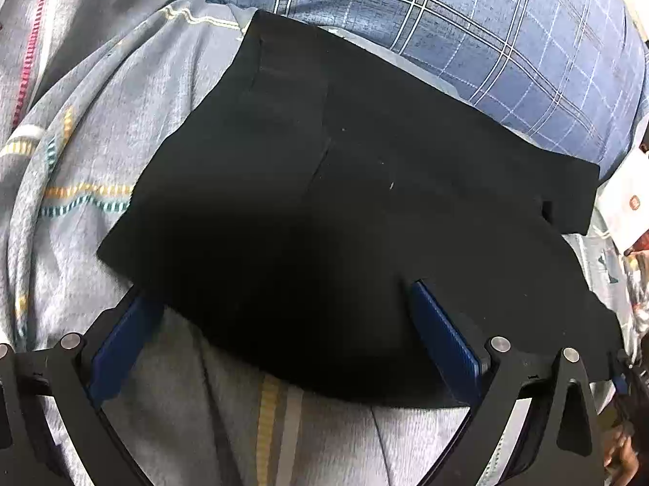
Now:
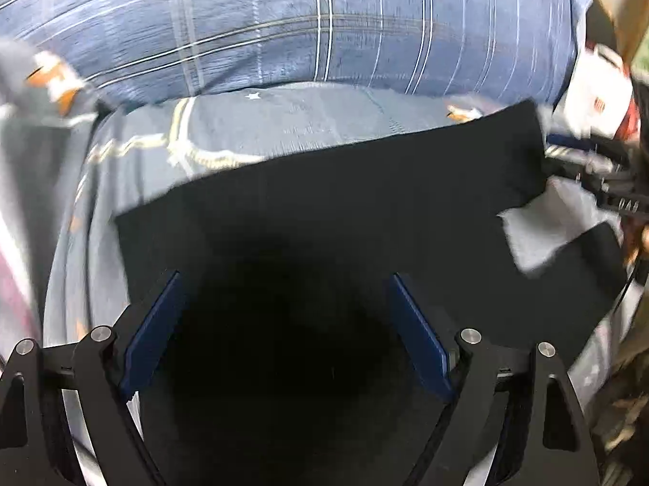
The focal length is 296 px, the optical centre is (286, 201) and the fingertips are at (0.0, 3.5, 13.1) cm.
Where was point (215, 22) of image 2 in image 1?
out of view
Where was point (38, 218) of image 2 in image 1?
[88, 25]
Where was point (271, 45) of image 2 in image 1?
out of view
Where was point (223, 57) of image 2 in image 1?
out of view
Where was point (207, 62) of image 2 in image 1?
out of view
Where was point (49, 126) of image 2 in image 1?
out of view
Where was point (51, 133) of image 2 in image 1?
out of view
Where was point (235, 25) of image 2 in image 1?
out of view
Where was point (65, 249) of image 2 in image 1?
[100, 56]
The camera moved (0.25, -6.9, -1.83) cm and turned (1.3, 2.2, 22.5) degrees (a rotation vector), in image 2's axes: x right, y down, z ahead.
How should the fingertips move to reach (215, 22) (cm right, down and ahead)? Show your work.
Same point in image 1: out of view, so can't triangulate
Depth: about 26.2 cm
Right of the camera: about -7.4 cm
Down from the camera: about -18.7 cm
From the fingertips = (right, down, depth) - fingertips = (-7.4, -18.7, 26.2) - (0.0, 3.5, 13.1) = (-7.4, -22.2, 13.1) cm
Between the fingers? no
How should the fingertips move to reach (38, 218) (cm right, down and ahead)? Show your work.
Same point in image 1: (88, 25)
Lens distortion: too large to triangulate
Depth: about 15.7 cm
Right of the camera: about -17.8 cm
Down from the camera: about 1.2 cm
From the fingertips = (right, down, depth) - fingertips = (-17.8, 1.2, 15.7) - (0.0, 3.5, 13.1) = (-17.8, -2.3, 2.6) cm
Between the fingers? no
